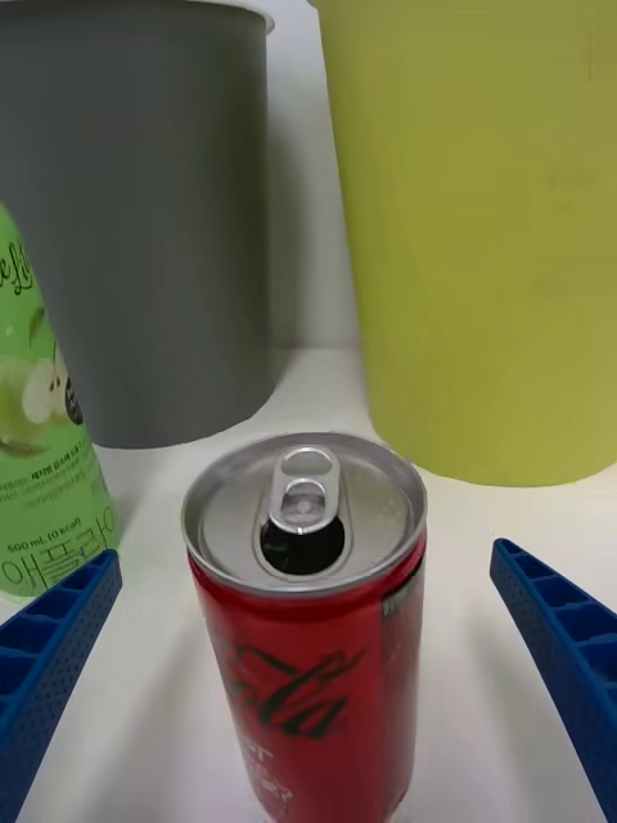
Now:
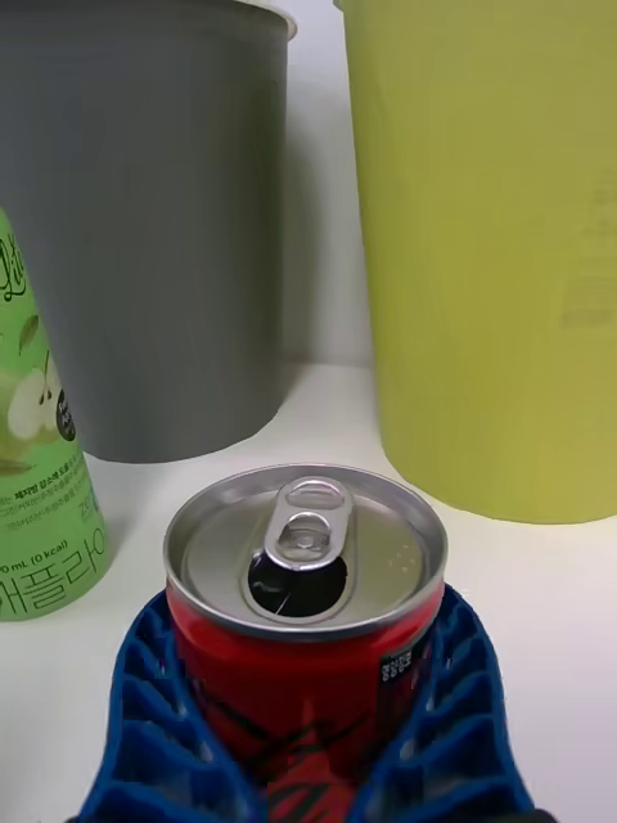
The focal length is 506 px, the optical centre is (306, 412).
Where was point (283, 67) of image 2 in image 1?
[263, 63]
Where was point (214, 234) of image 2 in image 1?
[203, 226]
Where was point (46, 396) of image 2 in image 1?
[56, 383]
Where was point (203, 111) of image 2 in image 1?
[189, 108]
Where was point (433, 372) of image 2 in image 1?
[415, 348]
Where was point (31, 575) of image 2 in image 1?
[48, 551]
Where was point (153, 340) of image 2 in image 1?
[150, 329]
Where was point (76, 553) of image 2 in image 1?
[89, 530]
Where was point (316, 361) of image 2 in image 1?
[306, 347]
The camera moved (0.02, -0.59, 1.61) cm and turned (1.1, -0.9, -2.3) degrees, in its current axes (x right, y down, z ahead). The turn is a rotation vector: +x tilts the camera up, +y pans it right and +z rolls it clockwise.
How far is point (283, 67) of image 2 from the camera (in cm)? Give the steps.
Match in image 1: (263, 63)
Lens distortion: small
Corrected for the turn = (263, 63) rotated by (-1.1, 0.9, 2.3) degrees = (285, 76)
Parallax in y = 76 - 67 = 9 px, too small to triangulate
Depth by eye ≈ 27.2 cm
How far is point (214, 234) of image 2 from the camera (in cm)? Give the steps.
Match in image 1: (203, 226)
Lens distortion: small
Corrected for the turn = (203, 226) rotated by (-1.1, 0.9, 2.3) degrees = (219, 234)
Parallax in x = 219 - 214 = 5 px, too small to triangulate
Depth by eye ≈ 26.8 cm
